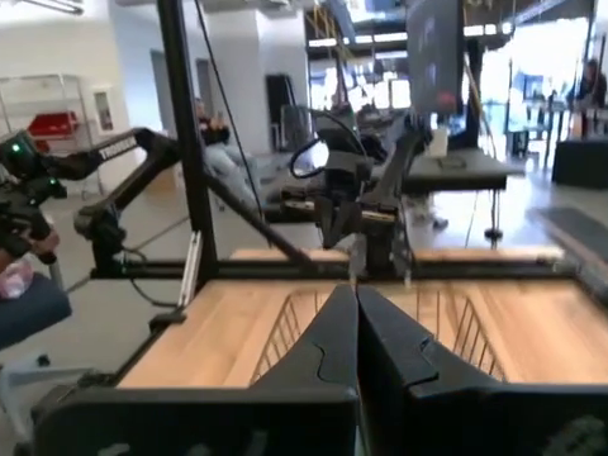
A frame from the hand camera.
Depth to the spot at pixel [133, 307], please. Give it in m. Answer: ~2.654 m.
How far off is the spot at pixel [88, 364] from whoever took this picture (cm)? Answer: ~207.5 cm.
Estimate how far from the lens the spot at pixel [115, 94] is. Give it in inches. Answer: ~213.1 in.
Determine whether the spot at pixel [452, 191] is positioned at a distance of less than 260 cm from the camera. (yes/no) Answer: Yes.
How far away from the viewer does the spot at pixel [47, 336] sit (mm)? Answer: ~2365 mm.
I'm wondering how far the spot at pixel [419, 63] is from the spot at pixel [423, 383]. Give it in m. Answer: ~1.445 m.
